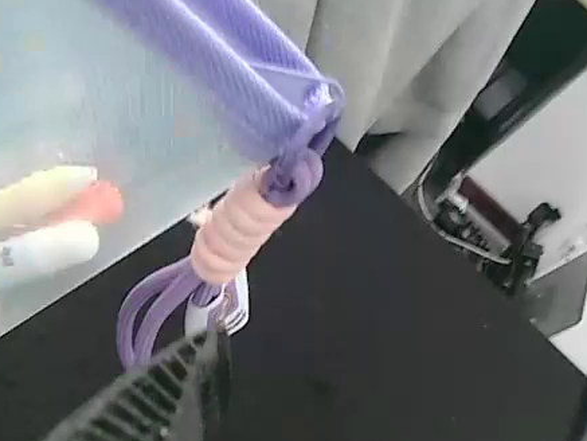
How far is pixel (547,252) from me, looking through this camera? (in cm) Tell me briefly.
The depth is 160.5 centimeters.
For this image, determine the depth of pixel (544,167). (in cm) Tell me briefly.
Somewhere near 193.0 centimeters.
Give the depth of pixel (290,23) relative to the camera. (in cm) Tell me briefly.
Approximately 56.5 centimeters.
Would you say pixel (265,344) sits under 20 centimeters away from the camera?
No
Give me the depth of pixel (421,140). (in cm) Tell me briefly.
86.7 centimeters or so.
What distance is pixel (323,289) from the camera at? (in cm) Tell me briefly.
Maybe 46.3 centimeters.
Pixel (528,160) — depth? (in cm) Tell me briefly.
Roughly 196.7 centimeters from the viewpoint.
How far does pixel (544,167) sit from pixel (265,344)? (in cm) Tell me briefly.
Somewhere around 173.4 centimeters.
